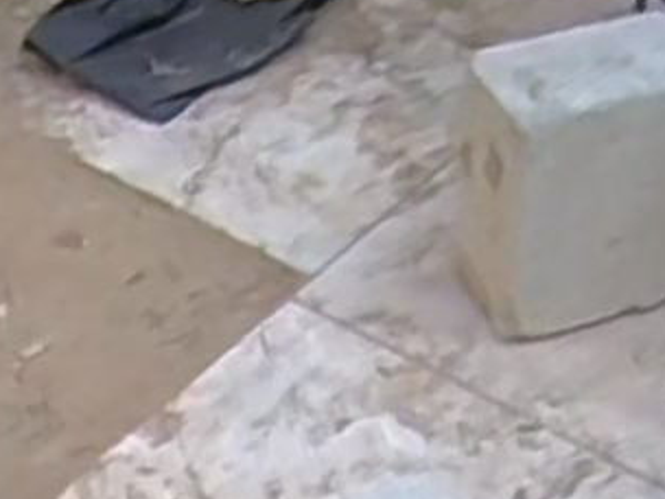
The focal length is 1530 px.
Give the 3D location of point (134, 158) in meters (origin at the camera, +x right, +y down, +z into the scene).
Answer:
(-0.171, -0.079, 1.319)

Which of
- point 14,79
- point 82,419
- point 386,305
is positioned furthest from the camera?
point 14,79

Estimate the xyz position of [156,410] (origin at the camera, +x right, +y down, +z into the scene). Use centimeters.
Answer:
(-12.4, 11.3, 108.2)

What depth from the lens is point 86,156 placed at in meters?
1.322

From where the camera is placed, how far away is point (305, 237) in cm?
123.5

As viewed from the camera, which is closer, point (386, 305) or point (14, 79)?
point (386, 305)

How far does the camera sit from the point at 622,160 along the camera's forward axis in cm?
106.5

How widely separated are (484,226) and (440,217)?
146 mm

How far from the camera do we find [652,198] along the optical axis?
3.609 ft

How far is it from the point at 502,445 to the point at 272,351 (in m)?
0.185

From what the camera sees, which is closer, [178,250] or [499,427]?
[499,427]

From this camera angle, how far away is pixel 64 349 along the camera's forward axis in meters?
1.131

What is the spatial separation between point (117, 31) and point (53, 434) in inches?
19.69

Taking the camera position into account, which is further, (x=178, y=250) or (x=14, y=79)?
(x=14, y=79)

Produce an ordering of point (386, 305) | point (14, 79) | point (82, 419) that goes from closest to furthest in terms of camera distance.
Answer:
point (82, 419) < point (386, 305) < point (14, 79)

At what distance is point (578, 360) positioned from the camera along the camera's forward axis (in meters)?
1.133

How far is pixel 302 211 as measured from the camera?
1.262 meters

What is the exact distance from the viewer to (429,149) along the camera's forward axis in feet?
4.352

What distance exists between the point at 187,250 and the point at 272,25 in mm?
334

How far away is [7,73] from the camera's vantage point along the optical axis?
1.405 metres

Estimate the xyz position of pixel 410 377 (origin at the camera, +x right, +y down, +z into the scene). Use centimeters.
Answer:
(5.6, 9.2, 111.4)

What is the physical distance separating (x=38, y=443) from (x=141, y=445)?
71 millimetres

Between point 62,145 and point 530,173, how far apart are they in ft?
1.555
